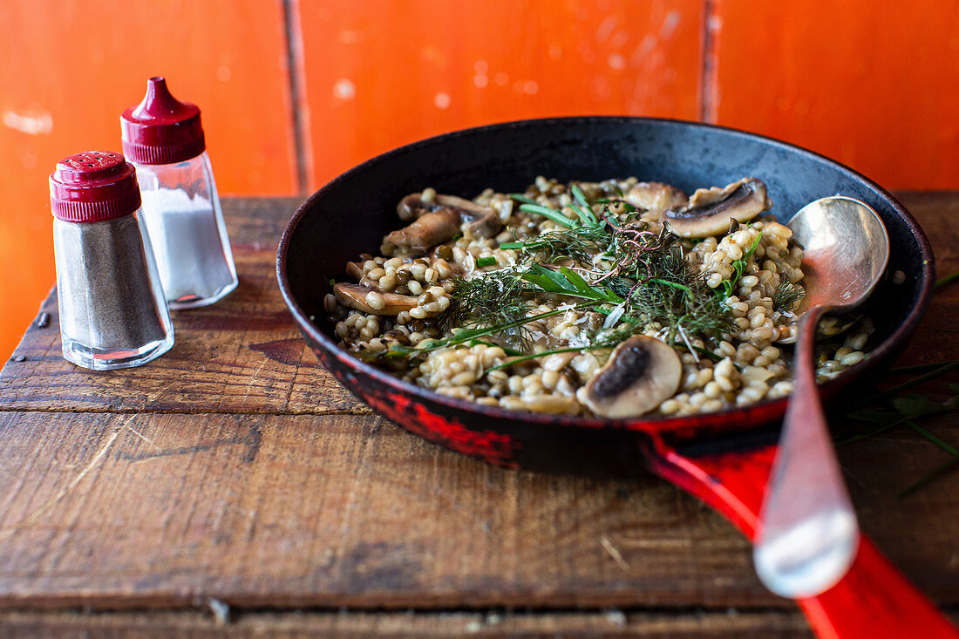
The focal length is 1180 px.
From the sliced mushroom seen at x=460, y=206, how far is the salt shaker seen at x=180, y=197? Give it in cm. 13 cm
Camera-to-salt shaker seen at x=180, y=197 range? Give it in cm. 53 cm
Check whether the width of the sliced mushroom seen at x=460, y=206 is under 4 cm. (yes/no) Yes
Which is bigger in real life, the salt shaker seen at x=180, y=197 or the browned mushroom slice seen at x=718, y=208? The salt shaker
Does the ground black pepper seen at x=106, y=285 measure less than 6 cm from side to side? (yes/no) Yes
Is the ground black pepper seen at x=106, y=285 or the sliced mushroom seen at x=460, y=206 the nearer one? The ground black pepper
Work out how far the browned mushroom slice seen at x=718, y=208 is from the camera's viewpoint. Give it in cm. 52 cm
